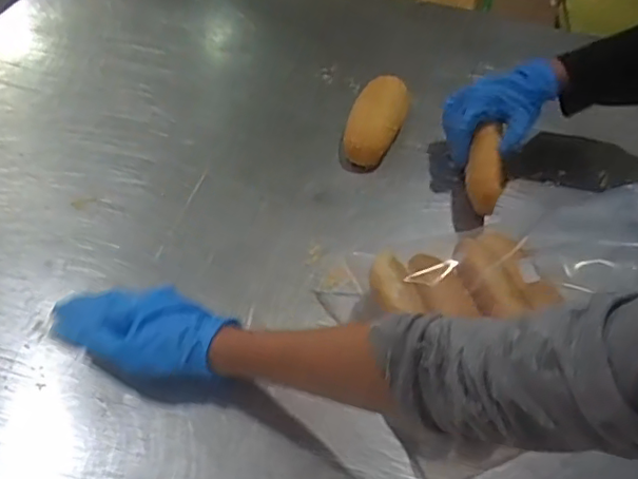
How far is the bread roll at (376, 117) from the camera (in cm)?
77.3
